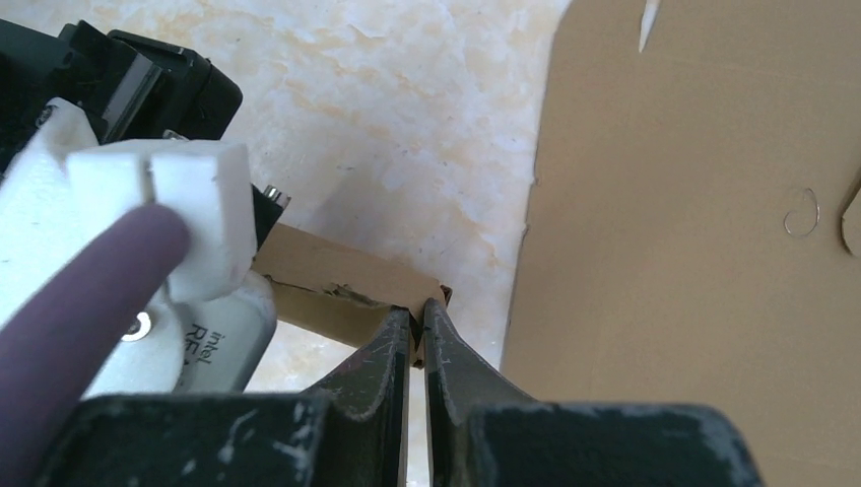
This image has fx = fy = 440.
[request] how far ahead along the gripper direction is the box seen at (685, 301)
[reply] 7.6 centimetres
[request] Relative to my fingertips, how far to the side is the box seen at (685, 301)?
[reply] right by 17.2 centimetres
